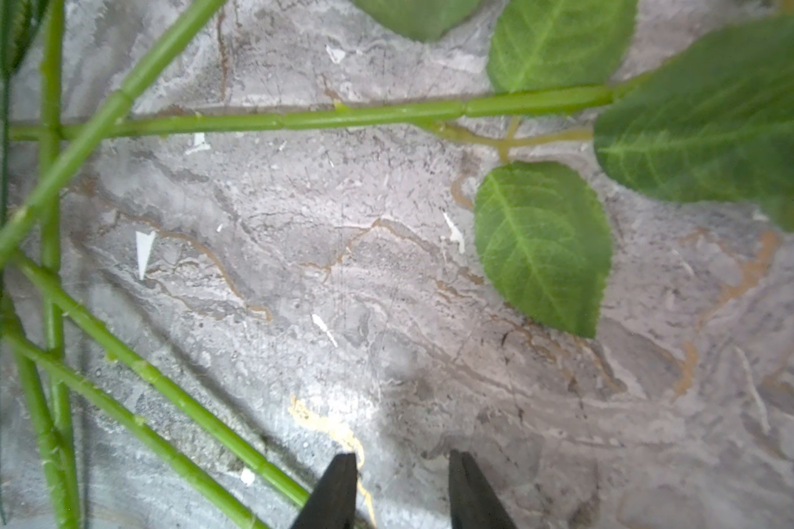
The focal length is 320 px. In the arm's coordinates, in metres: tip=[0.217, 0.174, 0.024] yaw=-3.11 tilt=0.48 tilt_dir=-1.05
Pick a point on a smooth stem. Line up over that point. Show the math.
Smooth stem: at (45, 282)
Where the gripper would land: (419, 440)
Error right in the picture ≈ -0.141 m
Error up in the picture ≈ 0.049 m
Picture right, in the arm's axes = (cos(yaw), sin(yaw)) = (cos(-3.11), sin(-3.11)) = (-1.000, -0.032)
Picture up, in the arm's axes = (-sin(yaw), cos(yaw)) = (0.032, -1.000)
Move = error right · picture right + error up · picture up = -0.141 · (-1.000, -0.032) + 0.049 · (0.032, -1.000) = (0.143, -0.044) m
Target = tip + move = (0.217, 0.174) + (0.143, -0.044) = (0.360, 0.130) m
Distance to move = √(0.143² + (-0.044)²) = 0.150 m
Already lined up (within 0.02 m)? 0.150 ≥ 0.02, so no
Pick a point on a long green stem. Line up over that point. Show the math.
Long green stem: at (560, 101)
Where the gripper would land: (419, 440)
Error right in the picture ≈ 0.041 m
Error up in the picture ≈ 0.098 m
Picture right, in the arm's axes = (cos(yaw), sin(yaw)) = (cos(-3.11), sin(-3.11)) = (-1.000, -0.032)
Picture up, in the arm's axes = (-sin(yaw), cos(yaw)) = (0.032, -1.000)
Move = error right · picture right + error up · picture up = 0.041 · (-1.000, -0.032) + 0.098 · (0.032, -1.000) = (-0.038, -0.099) m
Target = tip + move = (0.217, 0.174) + (-0.038, -0.099) = (0.179, 0.075) m
Distance to move = √((-0.038)² + (-0.099)²) = 0.106 m
Already lined up (within 0.02 m)? 0.106 ≥ 0.02, so no
